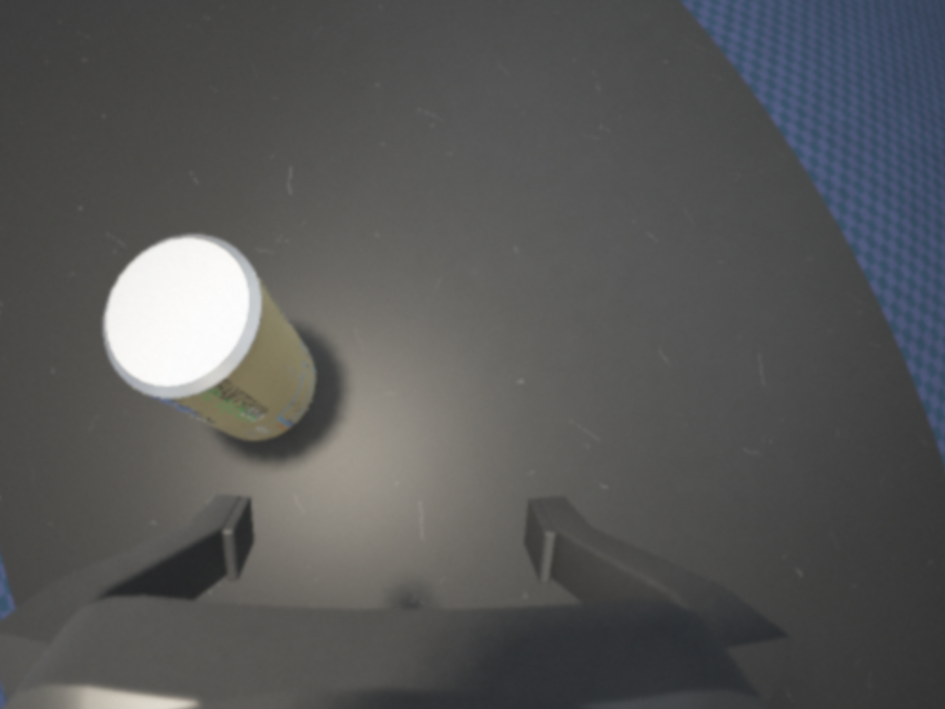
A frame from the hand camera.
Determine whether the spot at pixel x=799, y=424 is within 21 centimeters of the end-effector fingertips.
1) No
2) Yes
1

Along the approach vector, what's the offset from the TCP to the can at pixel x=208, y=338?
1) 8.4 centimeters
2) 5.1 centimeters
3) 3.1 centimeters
1

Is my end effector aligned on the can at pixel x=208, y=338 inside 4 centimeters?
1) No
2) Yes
1

